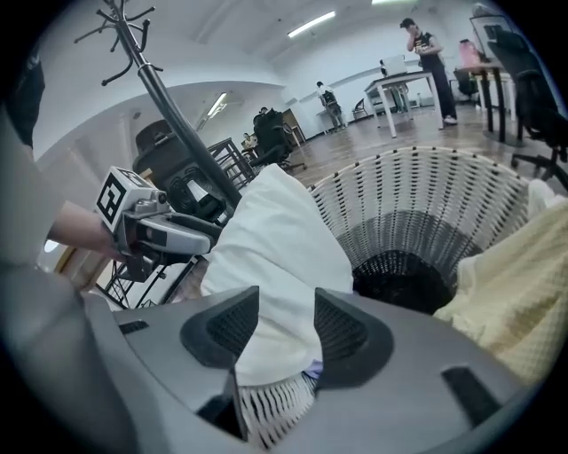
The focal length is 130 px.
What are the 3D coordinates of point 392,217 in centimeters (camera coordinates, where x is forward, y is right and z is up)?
(27.2, 25.6, 2.1)

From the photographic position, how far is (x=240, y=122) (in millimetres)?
4514

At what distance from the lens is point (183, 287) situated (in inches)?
42.35

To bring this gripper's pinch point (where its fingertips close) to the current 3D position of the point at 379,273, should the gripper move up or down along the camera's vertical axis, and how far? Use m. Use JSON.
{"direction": "down", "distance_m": 0.098}

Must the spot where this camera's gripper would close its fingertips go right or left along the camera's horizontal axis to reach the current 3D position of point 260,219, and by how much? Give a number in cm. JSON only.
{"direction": "left", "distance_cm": 2.2}

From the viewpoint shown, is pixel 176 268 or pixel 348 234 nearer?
pixel 348 234

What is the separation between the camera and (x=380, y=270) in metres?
0.36

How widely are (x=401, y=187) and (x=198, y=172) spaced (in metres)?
1.17

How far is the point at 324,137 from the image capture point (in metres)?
3.29

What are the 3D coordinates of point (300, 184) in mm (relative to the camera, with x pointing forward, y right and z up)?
(185, 20, 59)

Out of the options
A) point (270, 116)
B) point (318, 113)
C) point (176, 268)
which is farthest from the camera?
point (318, 113)

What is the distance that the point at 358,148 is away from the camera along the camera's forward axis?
4.768 feet

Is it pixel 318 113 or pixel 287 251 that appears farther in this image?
pixel 318 113

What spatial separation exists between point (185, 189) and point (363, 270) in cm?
115.0

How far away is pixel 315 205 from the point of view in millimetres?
199

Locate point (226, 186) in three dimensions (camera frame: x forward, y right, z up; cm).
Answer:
(36.6, -17.4, 11.7)

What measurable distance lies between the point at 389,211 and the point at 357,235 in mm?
96

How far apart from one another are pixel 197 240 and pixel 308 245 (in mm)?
138

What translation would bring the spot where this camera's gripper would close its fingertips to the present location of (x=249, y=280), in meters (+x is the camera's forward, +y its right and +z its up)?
(0.022, -0.030, -0.002)

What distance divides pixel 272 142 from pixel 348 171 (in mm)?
2016

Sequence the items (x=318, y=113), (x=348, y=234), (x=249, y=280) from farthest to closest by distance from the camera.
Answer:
(x=318, y=113), (x=348, y=234), (x=249, y=280)

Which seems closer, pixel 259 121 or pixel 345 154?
pixel 345 154

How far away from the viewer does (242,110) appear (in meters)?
4.15

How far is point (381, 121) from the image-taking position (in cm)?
213.2

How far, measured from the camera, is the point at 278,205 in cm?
16.5

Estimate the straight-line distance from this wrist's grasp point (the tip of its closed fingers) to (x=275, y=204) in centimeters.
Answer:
9.9

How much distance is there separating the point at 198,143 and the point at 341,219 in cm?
41.2
